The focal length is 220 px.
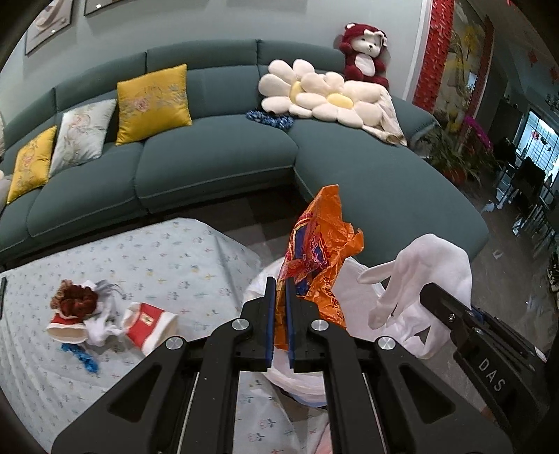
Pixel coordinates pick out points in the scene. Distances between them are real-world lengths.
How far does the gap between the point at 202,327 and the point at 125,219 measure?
73.6 cm

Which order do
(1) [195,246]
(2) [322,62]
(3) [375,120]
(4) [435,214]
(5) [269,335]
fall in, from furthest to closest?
(2) [322,62]
(3) [375,120]
(4) [435,214]
(1) [195,246]
(5) [269,335]

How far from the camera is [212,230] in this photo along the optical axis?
0.475 meters

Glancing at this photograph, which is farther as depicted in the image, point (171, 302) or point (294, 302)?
point (171, 302)

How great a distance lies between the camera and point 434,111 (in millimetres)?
1411

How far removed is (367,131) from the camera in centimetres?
101.4

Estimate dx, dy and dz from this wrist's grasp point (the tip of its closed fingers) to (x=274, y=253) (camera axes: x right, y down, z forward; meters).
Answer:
(-0.024, 0.086, 0.849)

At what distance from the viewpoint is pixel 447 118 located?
4.960ft

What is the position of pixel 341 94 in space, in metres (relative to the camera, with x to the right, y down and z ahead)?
(0.395, -0.850, 1.150)

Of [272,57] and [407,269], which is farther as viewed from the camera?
[272,57]

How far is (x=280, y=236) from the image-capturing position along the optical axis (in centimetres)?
105.4

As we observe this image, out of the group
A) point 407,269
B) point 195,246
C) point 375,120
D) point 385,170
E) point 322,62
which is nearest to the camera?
point 407,269

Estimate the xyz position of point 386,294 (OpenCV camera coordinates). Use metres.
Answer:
(0.094, 0.060, 0.166)

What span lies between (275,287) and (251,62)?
1.487m

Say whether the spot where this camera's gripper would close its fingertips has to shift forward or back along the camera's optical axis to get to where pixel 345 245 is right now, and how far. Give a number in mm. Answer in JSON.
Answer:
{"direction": "forward", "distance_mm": 52}

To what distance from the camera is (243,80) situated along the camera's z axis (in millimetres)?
1091

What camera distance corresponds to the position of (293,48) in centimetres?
110.1

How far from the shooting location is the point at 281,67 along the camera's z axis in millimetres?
1077

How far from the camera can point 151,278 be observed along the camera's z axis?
0.356 m

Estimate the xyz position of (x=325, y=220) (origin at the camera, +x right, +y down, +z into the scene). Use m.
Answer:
(0.040, -0.006, 0.187)

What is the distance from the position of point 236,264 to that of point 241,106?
3.394 ft

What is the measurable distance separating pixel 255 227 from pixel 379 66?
5.311 feet

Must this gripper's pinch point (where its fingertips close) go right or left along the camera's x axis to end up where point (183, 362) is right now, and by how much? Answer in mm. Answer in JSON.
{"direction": "left", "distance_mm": 33}

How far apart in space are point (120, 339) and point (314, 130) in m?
1.091

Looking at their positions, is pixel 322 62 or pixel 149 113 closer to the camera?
pixel 149 113

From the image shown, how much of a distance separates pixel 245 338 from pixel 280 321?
4.6cm

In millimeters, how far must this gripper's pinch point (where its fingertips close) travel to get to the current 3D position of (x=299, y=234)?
45
